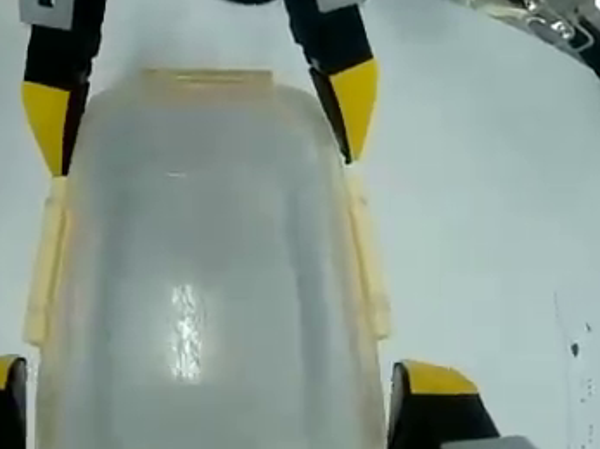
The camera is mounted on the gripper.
**How far from the spot at (471, 66) is the spot at (215, 35) in cm?**
approx 29.9 cm

**Which of the spot at (40, 87) and the spot at (215, 35) is the camera farther from?**
That would be the spot at (215, 35).

**From this vantage point, how far off is the spot at (441, 75) in cm?**
That's 34.0 cm.

**Please tell me the depth of the spot at (182, 106) as seen from the camera. Answer in cm.**
Roughly 18.0 cm from the viewpoint.

